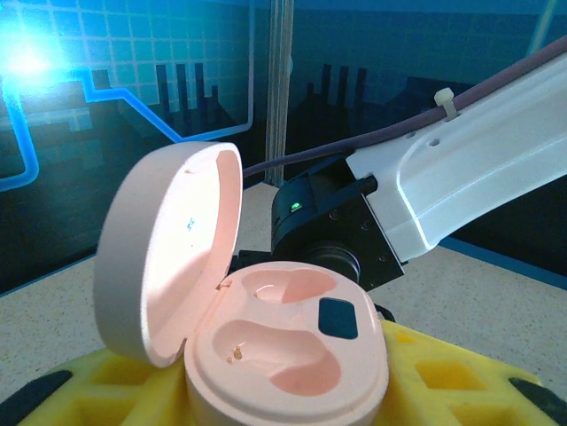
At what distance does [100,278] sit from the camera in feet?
0.154

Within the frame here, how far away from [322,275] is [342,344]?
0.100 ft

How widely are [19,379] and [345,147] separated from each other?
0.434m

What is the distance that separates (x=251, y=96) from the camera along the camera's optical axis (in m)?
0.811

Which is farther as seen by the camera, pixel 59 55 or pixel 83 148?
pixel 83 148

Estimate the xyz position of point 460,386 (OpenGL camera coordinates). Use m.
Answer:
(0.033, -0.032, -0.063)

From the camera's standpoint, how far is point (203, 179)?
8.3 centimetres

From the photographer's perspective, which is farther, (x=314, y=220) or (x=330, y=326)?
(x=314, y=220)

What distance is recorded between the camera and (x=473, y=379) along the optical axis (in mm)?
60

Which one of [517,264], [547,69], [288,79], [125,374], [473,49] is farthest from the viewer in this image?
[288,79]

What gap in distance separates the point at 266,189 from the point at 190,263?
793 millimetres

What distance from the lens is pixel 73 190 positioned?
0.556 m

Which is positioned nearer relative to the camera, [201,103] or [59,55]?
[59,55]

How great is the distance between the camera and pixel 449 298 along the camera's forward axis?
1.766 feet

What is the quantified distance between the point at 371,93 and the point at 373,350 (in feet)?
2.424

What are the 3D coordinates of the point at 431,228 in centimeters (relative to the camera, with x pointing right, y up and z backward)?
(7.6, -0.8, -17.6)

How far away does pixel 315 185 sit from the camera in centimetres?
20.2

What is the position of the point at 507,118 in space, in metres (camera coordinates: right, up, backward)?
(0.104, 0.044, -0.159)

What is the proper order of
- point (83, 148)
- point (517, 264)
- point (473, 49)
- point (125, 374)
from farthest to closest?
point (517, 264) > point (473, 49) > point (83, 148) > point (125, 374)

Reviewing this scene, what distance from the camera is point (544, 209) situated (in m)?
0.606

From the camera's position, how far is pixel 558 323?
1.642 ft

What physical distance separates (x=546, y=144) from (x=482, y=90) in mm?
40

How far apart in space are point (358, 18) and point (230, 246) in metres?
0.735
